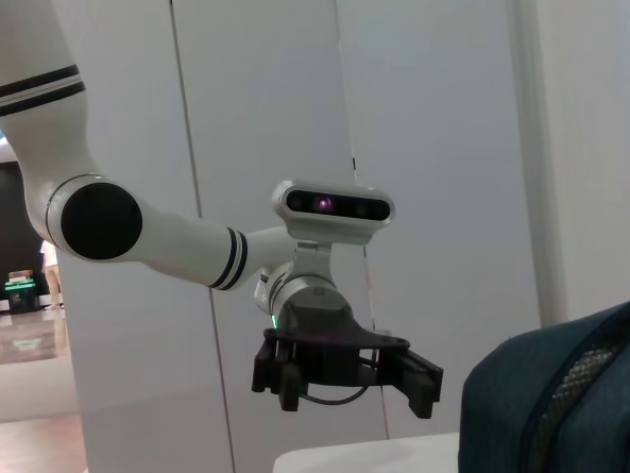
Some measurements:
the point at <525, 6> camera range - 130 cm
est. distance the point at <282, 121> to the point at <371, 15> - 31 cm
the point at <73, 340>/the point at <510, 323> farther from lens - the point at <73, 340>
camera range to the point at <282, 121> - 151 cm
